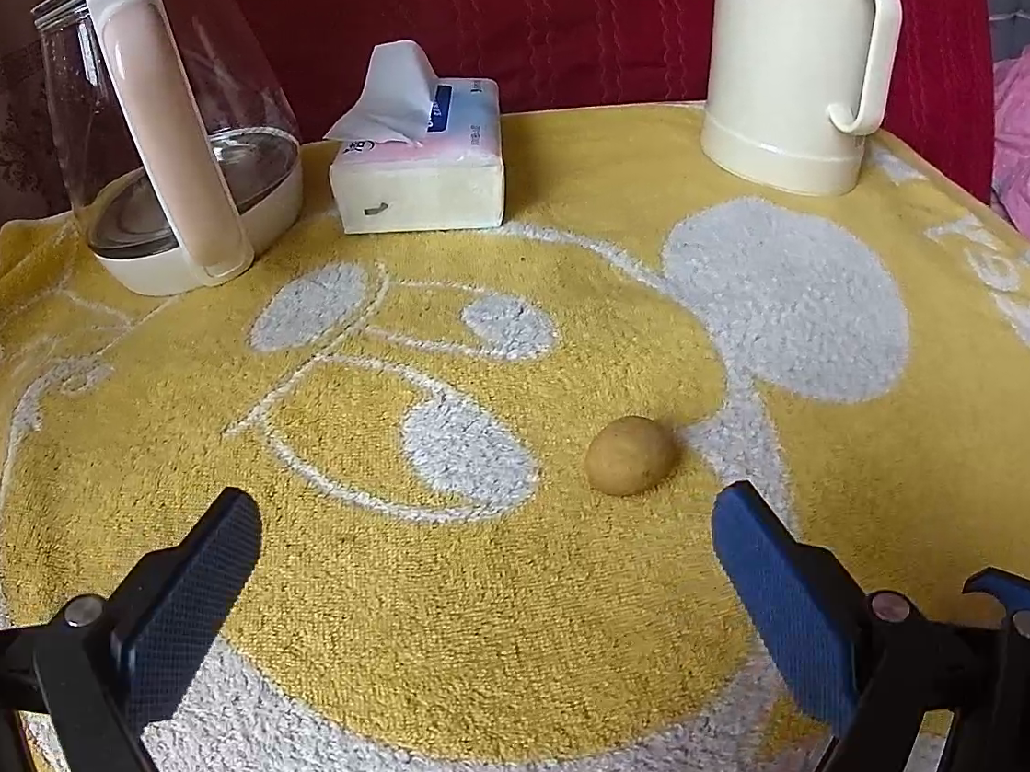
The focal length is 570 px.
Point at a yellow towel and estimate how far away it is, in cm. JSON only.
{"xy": [483, 682], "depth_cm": 13.7}
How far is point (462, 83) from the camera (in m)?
0.35
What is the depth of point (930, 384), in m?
0.20
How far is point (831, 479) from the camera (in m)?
0.17
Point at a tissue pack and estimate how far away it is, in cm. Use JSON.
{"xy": [437, 179], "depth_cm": 29.0}
